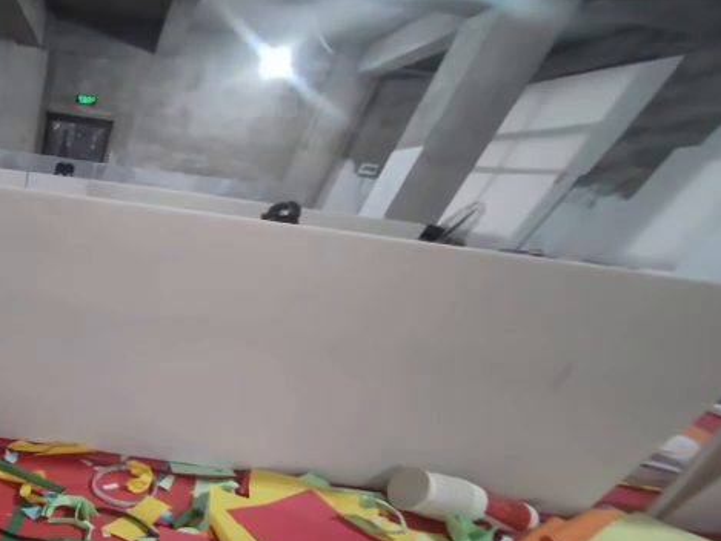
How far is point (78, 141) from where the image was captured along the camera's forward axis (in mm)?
5811

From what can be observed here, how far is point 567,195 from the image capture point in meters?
6.782

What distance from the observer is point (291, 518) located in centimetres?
55.0

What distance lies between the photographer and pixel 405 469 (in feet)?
2.344

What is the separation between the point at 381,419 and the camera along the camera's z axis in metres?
0.701

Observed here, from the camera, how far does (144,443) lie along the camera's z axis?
57.0 cm

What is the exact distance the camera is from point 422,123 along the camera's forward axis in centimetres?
492.7

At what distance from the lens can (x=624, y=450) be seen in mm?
869

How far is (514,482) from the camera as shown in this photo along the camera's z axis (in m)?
0.827
